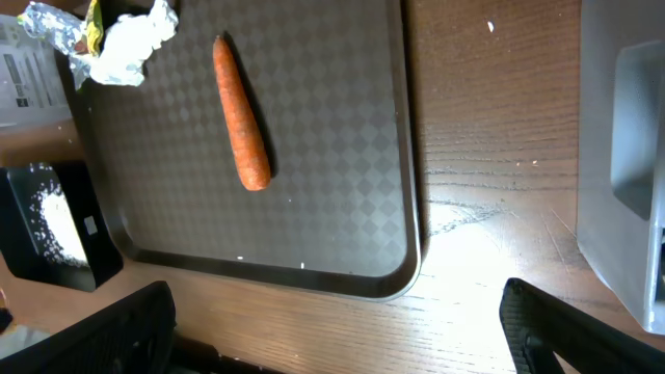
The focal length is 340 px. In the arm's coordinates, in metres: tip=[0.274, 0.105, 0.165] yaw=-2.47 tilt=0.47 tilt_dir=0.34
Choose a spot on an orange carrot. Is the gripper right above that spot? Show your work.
Orange carrot: pixel (250, 156)
Spot straight below the gripper: (436, 172)
Gap right in the image ≈ -0.154 m
Gap up in the image ≈ 0.002 m
Image right, in the arm's axes = (cos(yaw), sin(yaw)) = (cos(-2.47), sin(-2.47)) = (-0.783, -0.622)
Image up, in the arm's axes = (-sin(yaw), cos(yaw)) = (0.622, -0.783)
Move = gap right × image right + gap up × image up = -0.154 × (-0.783, -0.622) + 0.002 × (0.622, -0.783) = (0.122, 0.094) m
Goal = tip + move = (0.274, 0.105) + (0.122, 0.094) = (0.396, 0.199) m
Length of the move = √(0.122² + 0.094²) = 0.154 m
Lined up (within 0.02 m)? 0.154 ≥ 0.02, so no
